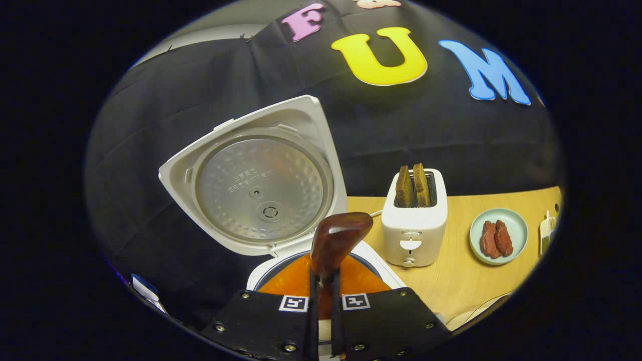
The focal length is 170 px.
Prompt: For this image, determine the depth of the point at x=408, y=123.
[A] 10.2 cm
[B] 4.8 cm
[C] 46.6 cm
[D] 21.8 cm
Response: C

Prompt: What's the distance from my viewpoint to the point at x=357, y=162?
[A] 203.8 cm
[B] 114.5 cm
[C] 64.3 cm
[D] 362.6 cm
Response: C

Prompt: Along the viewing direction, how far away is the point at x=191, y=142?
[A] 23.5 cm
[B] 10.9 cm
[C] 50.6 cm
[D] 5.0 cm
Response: C

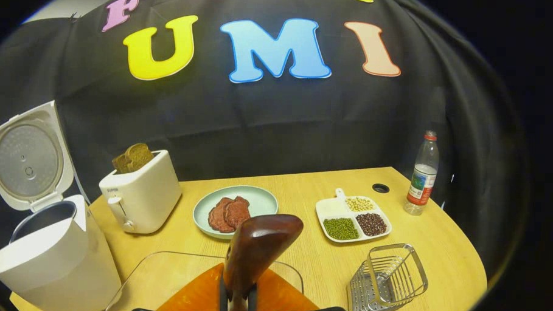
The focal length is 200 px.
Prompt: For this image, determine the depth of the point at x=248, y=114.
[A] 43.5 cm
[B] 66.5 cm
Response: B

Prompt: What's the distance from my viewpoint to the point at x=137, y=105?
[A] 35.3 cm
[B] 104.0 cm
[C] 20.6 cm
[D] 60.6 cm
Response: D

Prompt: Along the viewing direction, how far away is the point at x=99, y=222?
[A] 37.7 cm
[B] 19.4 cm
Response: A

